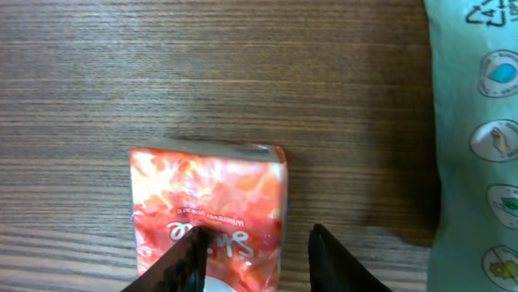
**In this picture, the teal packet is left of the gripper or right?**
Right.

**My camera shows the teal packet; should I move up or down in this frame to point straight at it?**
Up.

